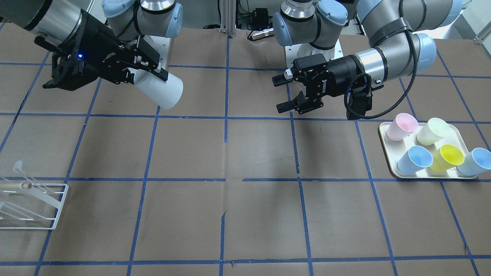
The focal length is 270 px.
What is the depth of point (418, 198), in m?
0.854
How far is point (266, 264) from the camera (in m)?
0.735
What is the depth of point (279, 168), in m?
0.876
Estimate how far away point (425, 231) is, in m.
0.799
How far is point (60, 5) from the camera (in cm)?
39.1
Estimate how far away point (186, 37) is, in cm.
116.2
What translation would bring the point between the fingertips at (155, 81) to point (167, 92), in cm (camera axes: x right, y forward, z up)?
2.7, -1.0, -2.5
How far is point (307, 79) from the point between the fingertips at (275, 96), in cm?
7.7
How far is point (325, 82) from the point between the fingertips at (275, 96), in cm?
10.3
